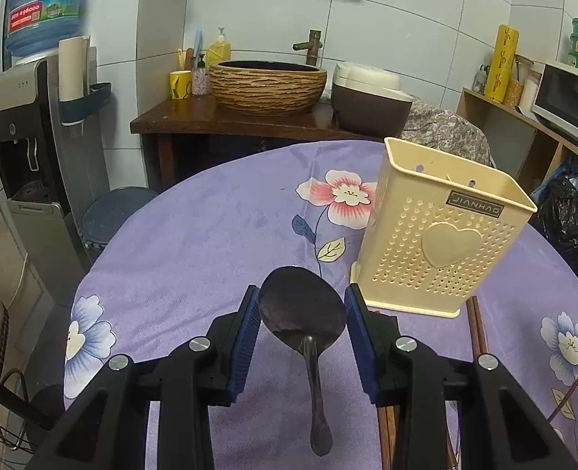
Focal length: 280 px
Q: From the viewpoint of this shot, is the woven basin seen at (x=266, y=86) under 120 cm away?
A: yep
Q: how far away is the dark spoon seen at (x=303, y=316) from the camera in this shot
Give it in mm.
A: roughly 119 mm
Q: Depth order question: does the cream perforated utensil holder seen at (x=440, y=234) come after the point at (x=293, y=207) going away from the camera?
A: nope
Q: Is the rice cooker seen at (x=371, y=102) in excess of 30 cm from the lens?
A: yep
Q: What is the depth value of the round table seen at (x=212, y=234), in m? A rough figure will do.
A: roughly 0.33 m
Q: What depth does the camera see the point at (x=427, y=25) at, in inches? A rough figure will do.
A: roughly 33 in
